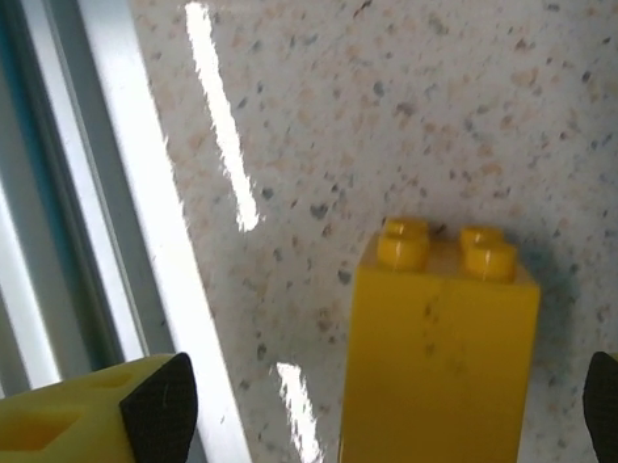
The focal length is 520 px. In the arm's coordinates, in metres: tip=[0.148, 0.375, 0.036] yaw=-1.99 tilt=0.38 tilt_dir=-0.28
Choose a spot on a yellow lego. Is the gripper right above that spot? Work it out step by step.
Yellow lego: pixel (442, 308)
Spot straight below the gripper: (390, 379)
Gap right in the picture ≈ 0.009 m
Gap up in the picture ≈ 0.014 m
Picture right, in the arm's axes = (cos(yaw), sin(yaw)) = (cos(-1.99), sin(-1.99)) = (-0.407, -0.913)
Picture up, in the arm's axes = (-sin(yaw), cos(yaw)) = (0.913, -0.407)
Move = gap right × picture right + gap up × picture up = 0.009 × (-0.407, -0.913) + 0.014 × (0.913, -0.407) = (0.009, -0.014) m
Goal = tip + move = (0.148, 0.375) + (0.009, -0.014) = (0.157, 0.361) m
Distance to move = √(0.009² + (-0.014)²) = 0.017 m
Lined up (within 0.02 m)? 0.017 < 0.02, so yes
